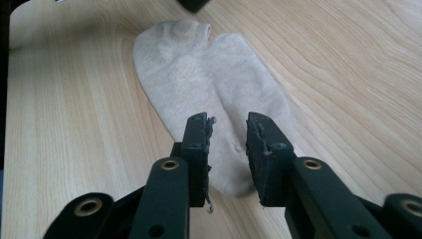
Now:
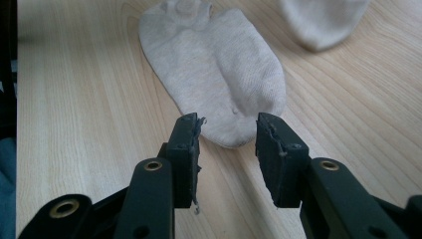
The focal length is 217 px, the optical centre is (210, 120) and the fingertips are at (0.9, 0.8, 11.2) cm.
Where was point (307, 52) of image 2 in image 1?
[313, 79]
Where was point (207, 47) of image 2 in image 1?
[206, 75]
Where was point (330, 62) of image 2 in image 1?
[339, 89]
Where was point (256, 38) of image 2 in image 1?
[259, 69]
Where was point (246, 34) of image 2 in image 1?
[247, 63]
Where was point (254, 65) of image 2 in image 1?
[257, 99]
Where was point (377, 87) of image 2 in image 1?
[392, 118]
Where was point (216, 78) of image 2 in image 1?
[216, 109]
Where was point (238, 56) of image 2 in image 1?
[240, 88]
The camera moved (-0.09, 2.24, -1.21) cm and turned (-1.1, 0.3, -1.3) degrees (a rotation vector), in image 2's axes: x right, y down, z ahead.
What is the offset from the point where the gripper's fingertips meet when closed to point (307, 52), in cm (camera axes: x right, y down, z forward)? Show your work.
Same point in image 1: (313, 79)
Lens distortion: small
Corrected for the turn = (313, 79) rotated by (1.1, -0.3, 1.3) degrees = (313, 77)
Parallax in y = 77 - 52 = 25 px
Pixels from centre = 77 - 120 = -43 px
Depth = (focal length · move down - pixels from centre · move ahead) / parallax = (217 · 2.24 - (-43) · (-1.21)) / 25 = (486.08 - 52.03) / 25 = 434.05 / 25 = 17.4 cm
Right of the camera = (x - centre x) · depth / focal length = (307 - 210) · 17.4 / 217 = 7.8 cm
Down from the camera = (y - centre y) · depth / focal length = (52 - 120) · 17.4 / 217 = -5.5 cm
From the fingertips = (right, down, depth) - fingertips = (7.8, -5.5, 17.4) - (0.9, 0.8, 11.2) = (6.9, -6.3, 6.2) cm
Would closing now pinch that exact spot? no
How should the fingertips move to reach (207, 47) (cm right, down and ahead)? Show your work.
Same point in image 1: (206, 75)
Lens distortion: small
Corrected for the turn = (206, 75) rotated by (1.1, -0.3, 1.3) degrees = (206, 71)
Parallax in y = 71 - 47 = 24 px
Pixels from centre = 71 - 120 = -49 px
Depth = (focal length · move down - pixels from centre · move ahead) / parallax = (217 · 2.24 - (-49) · (-1.21)) / 24 = (486.08 - 59.29) / 24 = 426.79 / 24 = 17.8 cm
Right of the camera = (x - centre x) · depth / focal length = (207 - 210) · 17.8 / 217 = -0.2 cm
Down from the camera = (y - centre y) · depth / focal length = (47 - 120) · 17.8 / 217 = -6.0 cm
From the fingertips = (right, down, depth) - fingertips = (-0.2, -6.0, 17.8) - (0.9, 0.8, 11.2) = (-1.1, -6.8, 6.6) cm
Would closing now pinch that exact spot? no
